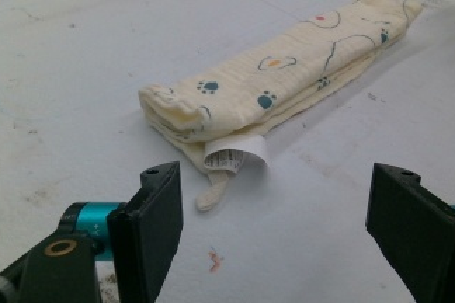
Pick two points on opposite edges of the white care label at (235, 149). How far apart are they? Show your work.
Physical span ≈ 2.1 cm
Endpoints: (235, 135), (235, 171)
Span in pixels = 171 − 135 = 36 px
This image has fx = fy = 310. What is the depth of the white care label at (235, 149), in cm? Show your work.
Depth = focal length × physical span ÷ span in pixels = 310 × 2.1 ÷ 36 = 18.1 cm
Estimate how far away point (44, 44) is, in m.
0.27
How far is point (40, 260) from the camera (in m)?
0.06
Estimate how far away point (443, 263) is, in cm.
6.8
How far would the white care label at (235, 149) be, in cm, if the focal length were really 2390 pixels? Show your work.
Depth = focal length × physical span ÷ span in pixels = 2390 × 2.1 ÷ 36 = 139.4 cm
